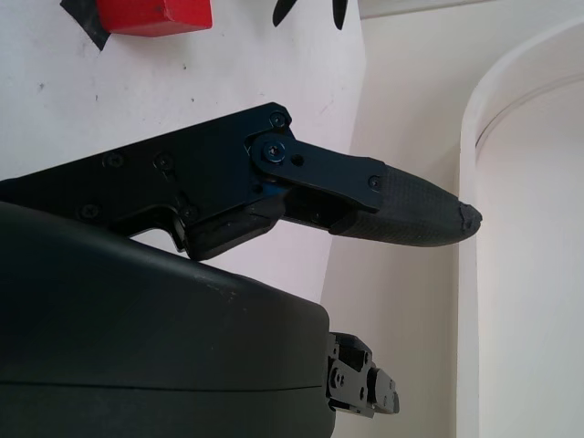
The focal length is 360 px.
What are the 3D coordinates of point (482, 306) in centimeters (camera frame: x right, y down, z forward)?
(37.1, 17.5, 72.4)

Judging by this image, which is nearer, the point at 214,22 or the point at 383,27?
the point at 214,22

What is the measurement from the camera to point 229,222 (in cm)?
8.5

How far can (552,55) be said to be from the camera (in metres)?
0.934

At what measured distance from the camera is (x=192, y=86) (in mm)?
295

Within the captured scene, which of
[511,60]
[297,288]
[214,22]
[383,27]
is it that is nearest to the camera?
[214,22]

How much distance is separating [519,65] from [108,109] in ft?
3.379

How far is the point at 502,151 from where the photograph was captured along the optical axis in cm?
90.9

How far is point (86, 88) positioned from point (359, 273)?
2.040 feet

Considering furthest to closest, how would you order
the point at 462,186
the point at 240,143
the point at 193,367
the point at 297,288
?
the point at 462,186 > the point at 297,288 > the point at 240,143 > the point at 193,367

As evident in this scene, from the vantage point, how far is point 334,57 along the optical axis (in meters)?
0.701

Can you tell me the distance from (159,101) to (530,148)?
3.105 ft

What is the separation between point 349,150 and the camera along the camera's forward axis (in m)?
0.882

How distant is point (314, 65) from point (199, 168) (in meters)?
0.562

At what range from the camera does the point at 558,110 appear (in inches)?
37.33

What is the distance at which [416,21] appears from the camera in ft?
3.482

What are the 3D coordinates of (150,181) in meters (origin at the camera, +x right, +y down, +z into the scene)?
(-0.032, -0.008, 0.077)

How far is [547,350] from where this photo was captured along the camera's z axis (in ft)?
2.165

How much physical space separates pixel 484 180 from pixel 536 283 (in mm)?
276

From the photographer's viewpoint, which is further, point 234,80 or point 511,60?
point 511,60

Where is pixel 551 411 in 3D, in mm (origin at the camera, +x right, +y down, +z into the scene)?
(439, 333, 620)

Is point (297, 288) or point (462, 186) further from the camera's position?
point (462, 186)
